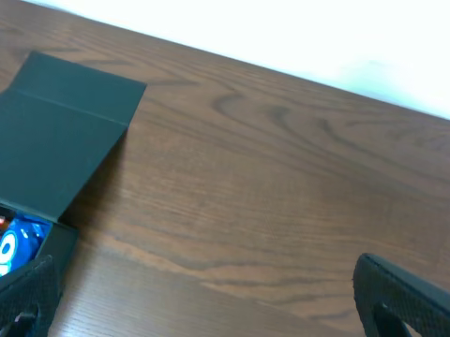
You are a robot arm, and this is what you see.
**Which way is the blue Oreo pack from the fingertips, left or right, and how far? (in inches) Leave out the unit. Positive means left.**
7.6

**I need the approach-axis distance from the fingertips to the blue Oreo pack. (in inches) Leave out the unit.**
7.4

